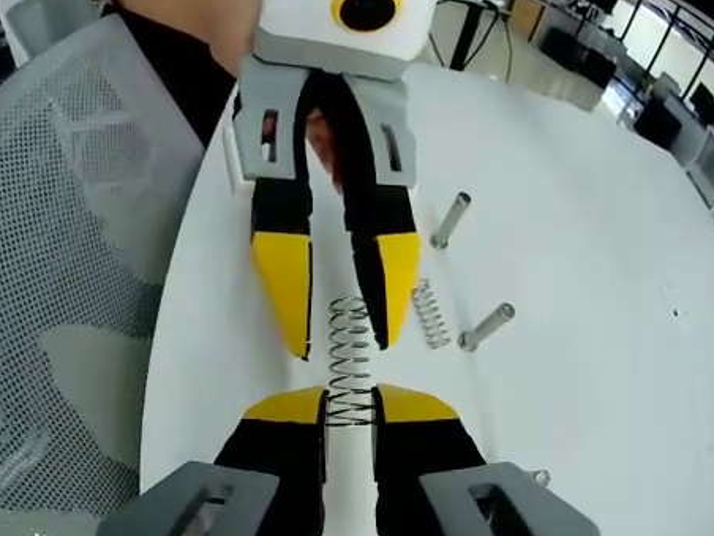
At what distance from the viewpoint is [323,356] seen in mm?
216

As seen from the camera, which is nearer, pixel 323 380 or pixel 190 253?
pixel 323 380

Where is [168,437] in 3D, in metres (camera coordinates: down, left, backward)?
(0.109, 0.115, -0.165)

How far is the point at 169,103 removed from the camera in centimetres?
25.3

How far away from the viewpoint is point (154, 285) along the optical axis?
240 mm

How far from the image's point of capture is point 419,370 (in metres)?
0.220

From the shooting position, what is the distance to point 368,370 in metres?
0.214

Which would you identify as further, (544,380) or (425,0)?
(544,380)

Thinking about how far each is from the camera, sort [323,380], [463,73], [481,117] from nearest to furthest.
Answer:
[323,380]
[481,117]
[463,73]

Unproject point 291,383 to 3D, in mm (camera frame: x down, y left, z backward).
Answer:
(74, 41, -201)

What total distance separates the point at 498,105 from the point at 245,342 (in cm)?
50.8

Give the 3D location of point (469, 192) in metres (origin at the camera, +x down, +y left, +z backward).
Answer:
(-0.077, -0.119, -0.330)

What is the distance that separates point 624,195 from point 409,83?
0.403 meters

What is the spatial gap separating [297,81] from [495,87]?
529 mm

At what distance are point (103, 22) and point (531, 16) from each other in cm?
525.1

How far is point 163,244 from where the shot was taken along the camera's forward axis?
25.3 centimetres

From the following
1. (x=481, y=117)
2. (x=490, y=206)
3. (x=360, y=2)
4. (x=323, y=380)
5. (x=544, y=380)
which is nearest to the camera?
(x=360, y=2)

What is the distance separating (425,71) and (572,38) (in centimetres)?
478.2

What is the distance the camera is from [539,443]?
200 mm

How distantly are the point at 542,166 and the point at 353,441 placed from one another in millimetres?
406

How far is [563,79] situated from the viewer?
9.971ft

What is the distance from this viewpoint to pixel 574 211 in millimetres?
353

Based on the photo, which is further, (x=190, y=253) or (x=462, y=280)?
(x=462, y=280)
